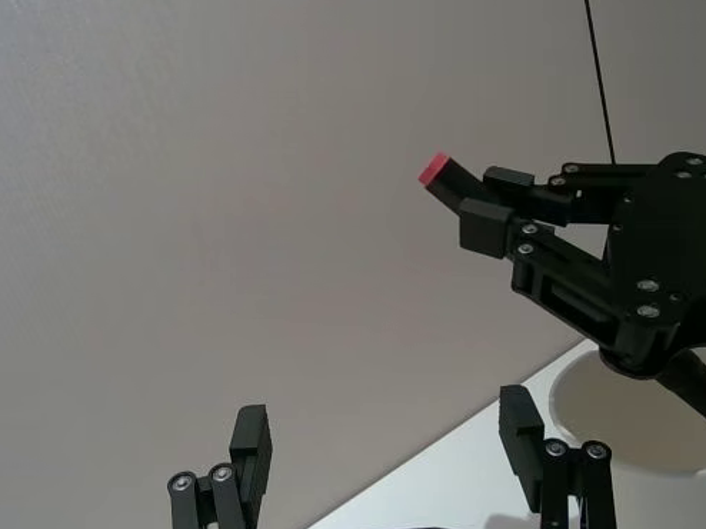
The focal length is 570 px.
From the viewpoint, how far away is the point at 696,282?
152 mm

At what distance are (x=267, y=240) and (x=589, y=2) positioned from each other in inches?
12.05

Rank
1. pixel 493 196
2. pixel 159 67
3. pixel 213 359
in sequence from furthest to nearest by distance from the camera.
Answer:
pixel 213 359, pixel 159 67, pixel 493 196

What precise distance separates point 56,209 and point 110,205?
0.081 ft

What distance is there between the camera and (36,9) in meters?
0.26

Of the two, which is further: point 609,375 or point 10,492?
point 10,492

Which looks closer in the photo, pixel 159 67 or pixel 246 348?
pixel 159 67

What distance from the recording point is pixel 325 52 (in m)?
0.32

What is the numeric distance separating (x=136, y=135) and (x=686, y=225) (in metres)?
0.25

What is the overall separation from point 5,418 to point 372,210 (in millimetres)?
224

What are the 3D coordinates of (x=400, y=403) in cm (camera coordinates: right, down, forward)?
(3.3, 9.5, 39.2)

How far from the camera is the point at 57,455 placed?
11.59 inches

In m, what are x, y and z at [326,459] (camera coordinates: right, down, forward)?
(-0.017, 0.125, 0.371)

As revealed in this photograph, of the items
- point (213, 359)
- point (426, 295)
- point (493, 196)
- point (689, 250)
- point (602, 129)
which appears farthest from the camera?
point (602, 129)

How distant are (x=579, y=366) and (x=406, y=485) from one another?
179 millimetres

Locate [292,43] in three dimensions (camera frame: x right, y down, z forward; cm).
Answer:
(-3.4, -12.5, 31.2)

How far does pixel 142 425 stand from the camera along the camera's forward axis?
1.024 ft

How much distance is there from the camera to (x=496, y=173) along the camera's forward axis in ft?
0.67

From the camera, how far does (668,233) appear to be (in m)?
0.17

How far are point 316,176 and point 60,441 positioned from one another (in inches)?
7.68

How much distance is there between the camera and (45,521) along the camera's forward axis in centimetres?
29.7

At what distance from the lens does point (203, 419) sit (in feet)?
1.07

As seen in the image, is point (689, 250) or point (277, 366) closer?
point (689, 250)
